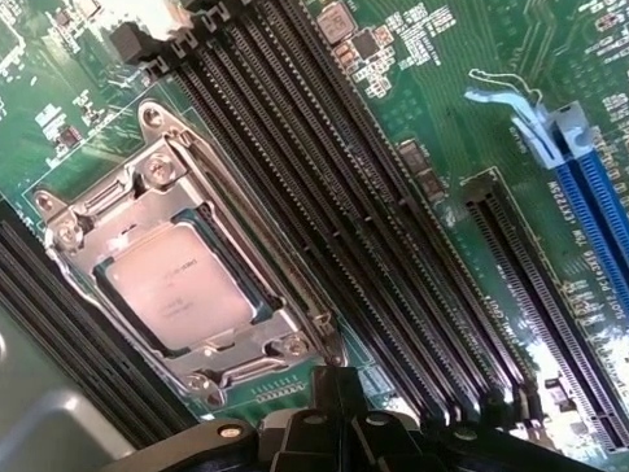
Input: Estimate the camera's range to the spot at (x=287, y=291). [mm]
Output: approx. 154 millimetres
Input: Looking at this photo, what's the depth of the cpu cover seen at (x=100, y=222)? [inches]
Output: approx. 6.2 inches
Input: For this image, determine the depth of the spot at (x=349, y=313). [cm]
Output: approx. 15.2 centimetres
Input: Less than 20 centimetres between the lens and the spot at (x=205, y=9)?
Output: yep
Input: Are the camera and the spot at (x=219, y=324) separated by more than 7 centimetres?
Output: yep
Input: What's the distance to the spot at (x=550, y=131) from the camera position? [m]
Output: approx. 0.106 metres
